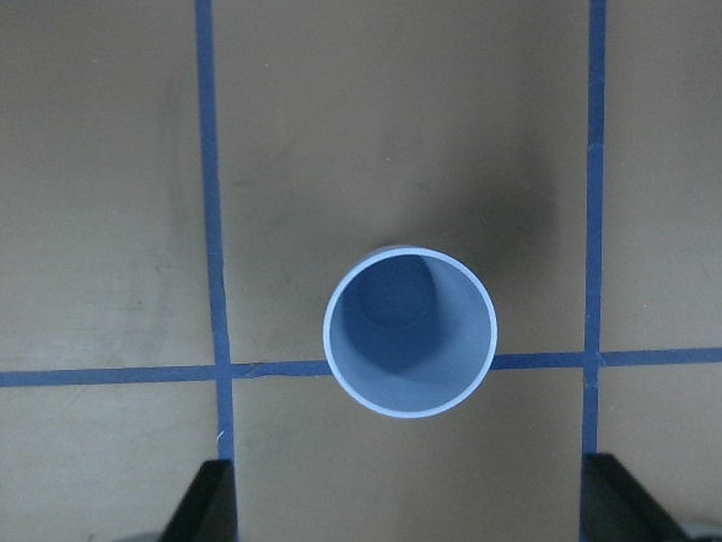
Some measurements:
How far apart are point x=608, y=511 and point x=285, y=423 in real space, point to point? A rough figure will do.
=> 266 mm.
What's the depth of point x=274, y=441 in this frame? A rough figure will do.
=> 371 mm.
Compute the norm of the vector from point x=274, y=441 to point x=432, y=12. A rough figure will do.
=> 283 mm.
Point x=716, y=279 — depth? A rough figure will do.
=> 361 mm.
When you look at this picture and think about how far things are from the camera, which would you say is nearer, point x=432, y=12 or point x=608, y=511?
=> Point x=608, y=511.
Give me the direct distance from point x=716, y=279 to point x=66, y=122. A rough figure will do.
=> 413 mm.
